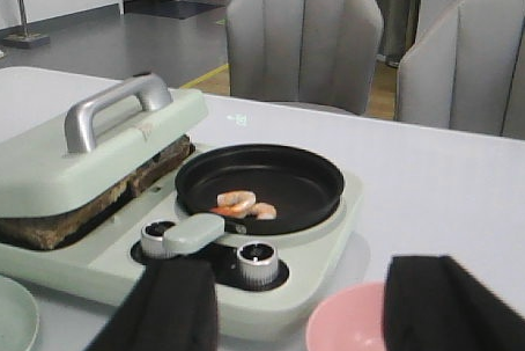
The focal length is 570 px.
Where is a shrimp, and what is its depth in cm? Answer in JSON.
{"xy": [235, 204], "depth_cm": 52.1}
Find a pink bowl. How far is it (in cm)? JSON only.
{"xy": [345, 345], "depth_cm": 42.0}
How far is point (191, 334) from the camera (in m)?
0.085
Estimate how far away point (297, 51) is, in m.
1.839
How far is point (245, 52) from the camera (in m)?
1.768
